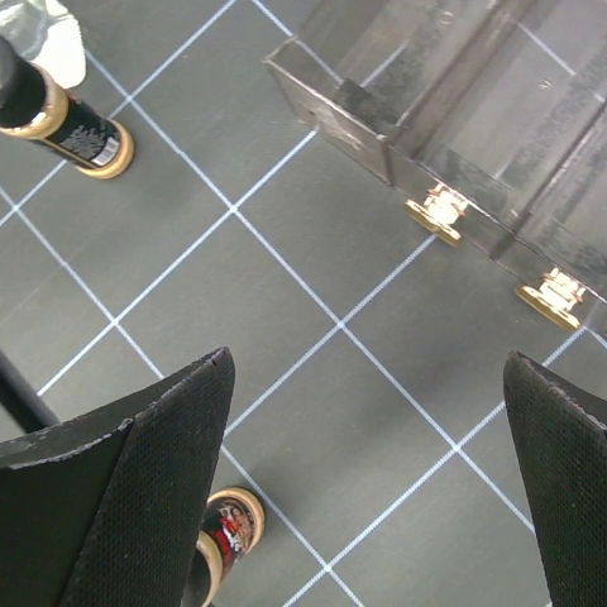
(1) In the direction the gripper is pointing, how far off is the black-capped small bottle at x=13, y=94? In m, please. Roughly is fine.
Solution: 0.14 m in the pointing direction.
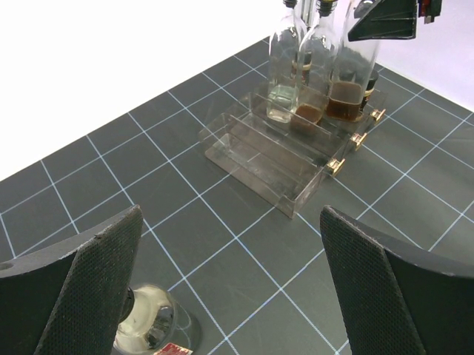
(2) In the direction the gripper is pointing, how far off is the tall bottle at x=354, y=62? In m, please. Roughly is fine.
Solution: 0.32 m in the pointing direction.
